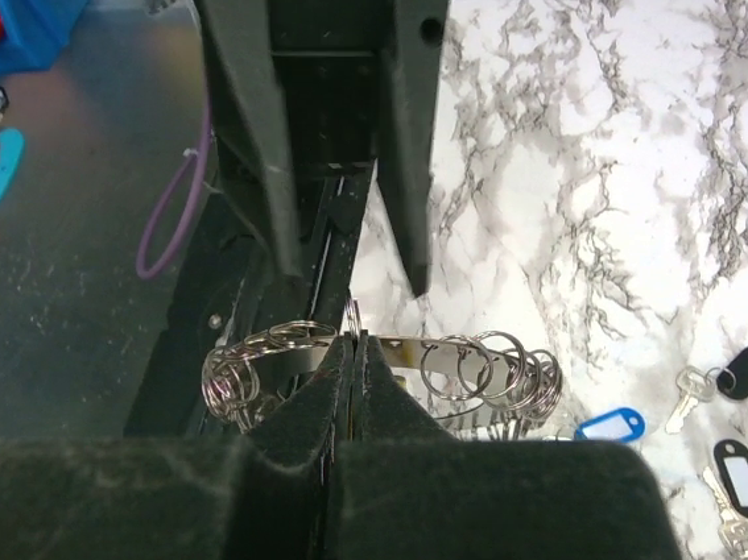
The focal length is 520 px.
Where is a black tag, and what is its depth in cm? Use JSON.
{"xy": [747, 372], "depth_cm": 35.7}
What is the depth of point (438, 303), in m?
0.420
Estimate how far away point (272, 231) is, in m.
0.148
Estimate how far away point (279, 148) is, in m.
0.150
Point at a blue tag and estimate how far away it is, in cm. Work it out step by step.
Pixel: (623, 424)
Edges: (579, 424), (644, 424)
Size in pixels = 644 - 579 = 65 px
Actual size ≈ 4.3 cm
Depth = focal length · actual size / size in pixels = 520 · 4.3 / 65 = 34.4 cm
